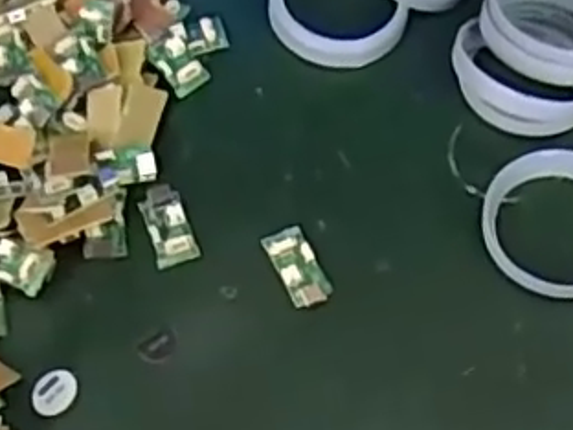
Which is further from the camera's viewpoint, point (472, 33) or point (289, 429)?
point (472, 33)

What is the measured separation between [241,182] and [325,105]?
0.169 ft

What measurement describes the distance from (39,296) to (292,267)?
95mm

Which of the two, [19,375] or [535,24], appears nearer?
[19,375]

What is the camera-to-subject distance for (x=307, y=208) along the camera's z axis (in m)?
0.40

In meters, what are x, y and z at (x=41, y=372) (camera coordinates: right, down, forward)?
(-0.088, 0.056, 0.369)

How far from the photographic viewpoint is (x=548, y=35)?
0.44 meters

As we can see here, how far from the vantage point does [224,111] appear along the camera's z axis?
42.3cm

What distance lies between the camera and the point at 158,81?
0.42 metres

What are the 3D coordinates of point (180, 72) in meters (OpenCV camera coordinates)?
(-0.043, -0.058, 0.425)

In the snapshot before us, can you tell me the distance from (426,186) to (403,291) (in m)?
0.05

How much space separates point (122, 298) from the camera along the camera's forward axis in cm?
37.8

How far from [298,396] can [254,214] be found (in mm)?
76

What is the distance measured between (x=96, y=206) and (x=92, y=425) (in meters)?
0.09

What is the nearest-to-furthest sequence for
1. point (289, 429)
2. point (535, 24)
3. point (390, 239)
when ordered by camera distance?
point (289, 429) → point (390, 239) → point (535, 24)

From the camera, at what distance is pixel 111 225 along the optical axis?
15.43 inches

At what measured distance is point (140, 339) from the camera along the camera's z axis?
1.203 ft

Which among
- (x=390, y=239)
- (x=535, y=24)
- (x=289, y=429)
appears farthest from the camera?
(x=535, y=24)

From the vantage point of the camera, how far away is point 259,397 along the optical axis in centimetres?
36.3

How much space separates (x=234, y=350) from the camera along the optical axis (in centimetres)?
36.9

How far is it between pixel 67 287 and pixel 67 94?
0.275 feet

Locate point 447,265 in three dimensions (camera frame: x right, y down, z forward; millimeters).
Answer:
(60, 19, 388)
